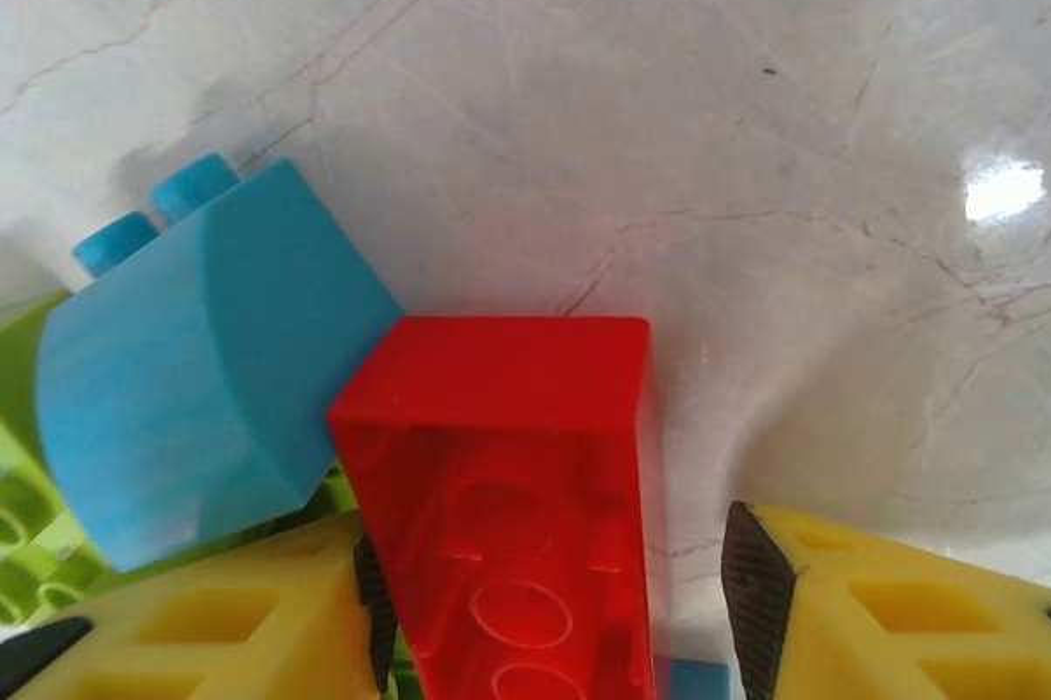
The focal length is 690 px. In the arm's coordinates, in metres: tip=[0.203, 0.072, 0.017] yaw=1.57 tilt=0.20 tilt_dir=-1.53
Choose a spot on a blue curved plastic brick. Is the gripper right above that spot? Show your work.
Blue curved plastic brick: pixel (196, 367)
Where the gripper would land: (561, 542)
Offset right in the image ≈ -0.031 m
Offset up in the image ≈ 0.037 m
Image right, in the arm's axes = (cos(yaw), sin(yaw)) = (cos(1.57), sin(1.57)) = (0.001, 1.000)
Image up, in the arm's axes = (-sin(yaw), cos(yaw)) = (-1.000, 0.001)
Move = offset right · image right + offset up · image up = -0.031 · (0.001, 1.000) + 0.037 · (-1.000, 0.001) = (-0.037, -0.031) m
Target = tip + move = (0.203, 0.072) + (-0.037, -0.031) = (0.166, 0.041) m
Length of the move = √((-0.037)² + (-0.031)²) = 0.048 m
Lined up (within 0.02 m)? 0.048 ≥ 0.02, so no
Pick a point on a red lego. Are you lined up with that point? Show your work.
Red lego: pixel (498, 439)
Where the gripper would land: (561, 542)
Offset right in the image ≈ -0.004 m
Offset up in the image ≈ 0.026 m
Image right, in the arm's axes = (cos(yaw), sin(yaw)) = (cos(1.57), sin(1.57)) = (0.001, 1.000)
Image up, in the arm's axes = (-sin(yaw), cos(yaw)) = (-1.000, 0.001)
Move = offset right · image right + offset up · image up = -0.004 · (0.001, 1.000) + 0.026 · (-1.000, 0.001) = (-0.026, -0.004) m
Target = tip + move = (0.203, 0.072) + (-0.026, -0.004) = (0.177, 0.068) m
Length of the move = √((-0.026)² + (-0.004)²) = 0.026 m
Lined up (within 0.02 m)? 0.026 ≥ 0.02, so no
